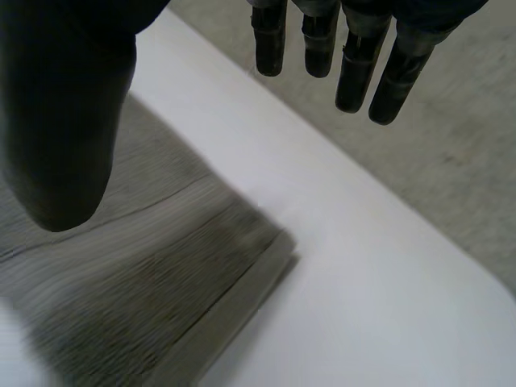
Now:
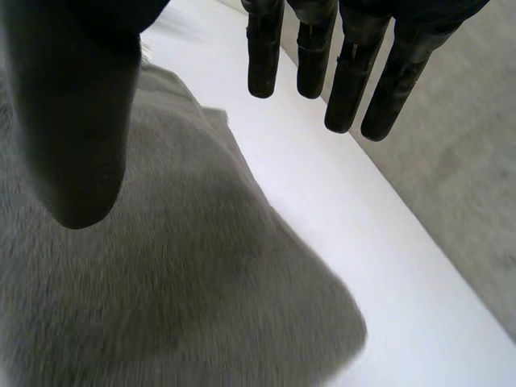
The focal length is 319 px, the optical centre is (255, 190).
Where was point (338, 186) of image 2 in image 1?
[180, 70]
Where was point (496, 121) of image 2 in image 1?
out of view
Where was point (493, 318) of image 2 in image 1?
[346, 155]
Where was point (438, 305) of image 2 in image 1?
[290, 148]
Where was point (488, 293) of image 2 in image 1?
[339, 137]
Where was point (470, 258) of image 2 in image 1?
[320, 113]
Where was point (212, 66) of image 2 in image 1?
out of view
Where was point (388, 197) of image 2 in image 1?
[241, 79]
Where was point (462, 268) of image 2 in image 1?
[316, 124]
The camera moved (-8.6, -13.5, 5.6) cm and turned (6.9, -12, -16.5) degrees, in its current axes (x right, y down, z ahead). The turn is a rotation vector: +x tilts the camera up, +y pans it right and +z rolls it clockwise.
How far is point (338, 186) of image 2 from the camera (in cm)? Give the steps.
Same point in image 1: (180, 70)
Lens distortion: small
Corrected for the turn = (180, 70) rotated by (-6.9, 12, 16.5) degrees = (278, 107)
Disparity in y = 107 - 186 = -79 px
Pixels from centre = 107 - 190 = -83 px
Depth = (focal length * move down - pixels from centre * move ahead) / disparity = (319 * (-13.5) - (-83) * 5.6) / (-79) = (-4306.5 - (-464.8)) / (-79) = -3841.7 / (-79) = 48.6 cm
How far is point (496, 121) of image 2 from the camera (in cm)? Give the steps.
Same point in image 1: out of view, so can't triangulate
Depth: about 51.0 cm
